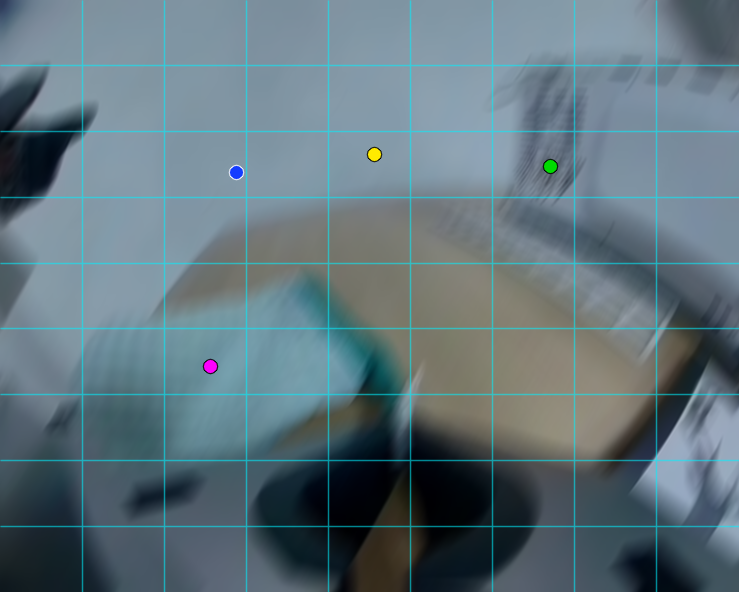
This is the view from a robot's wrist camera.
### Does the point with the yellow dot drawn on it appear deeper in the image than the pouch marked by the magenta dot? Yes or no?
Yes

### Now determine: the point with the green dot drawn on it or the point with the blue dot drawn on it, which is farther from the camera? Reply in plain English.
Out of the point with the green dot drawn on it and the point with the blue dot drawn on it, the one further from the camera is the point with the blue dot drawn on it.

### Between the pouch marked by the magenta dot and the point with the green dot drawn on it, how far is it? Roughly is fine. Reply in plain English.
Between the point with the green dot drawn on it and the pouch marked by the magenta dot, the distance is 456 mm.

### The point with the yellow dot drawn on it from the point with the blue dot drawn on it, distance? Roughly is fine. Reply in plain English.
The point with the yellow dot drawn on it and the point with the blue dot drawn on it sit about 408 mm from each other.

